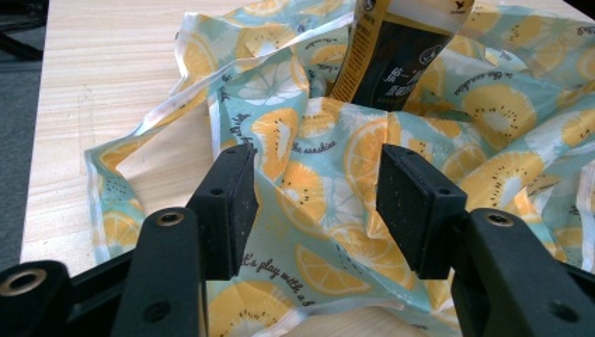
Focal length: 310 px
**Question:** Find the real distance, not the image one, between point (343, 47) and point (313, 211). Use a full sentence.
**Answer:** The 3D distance between point (343, 47) and point (313, 211) comes to 0.122 m.

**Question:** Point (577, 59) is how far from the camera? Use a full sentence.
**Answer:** Seen from the camera, point (577, 59) lies at a depth of 0.185 m.

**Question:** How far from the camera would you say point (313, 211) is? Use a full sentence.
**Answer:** The depth of point (313, 211) is 0.173 m.

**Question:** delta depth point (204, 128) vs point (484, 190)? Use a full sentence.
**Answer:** The camera's distance to point (204, 128) is greater than its distance to point (484, 190) by 0.098 m.

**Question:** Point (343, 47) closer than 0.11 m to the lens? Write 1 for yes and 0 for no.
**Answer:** 0

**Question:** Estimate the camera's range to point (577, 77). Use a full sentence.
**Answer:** By my estimate, point (577, 77) is 0.186 m from the camera.

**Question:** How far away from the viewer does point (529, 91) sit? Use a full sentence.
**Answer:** Seen from the camera, point (529, 91) lies at a depth of 0.188 m.

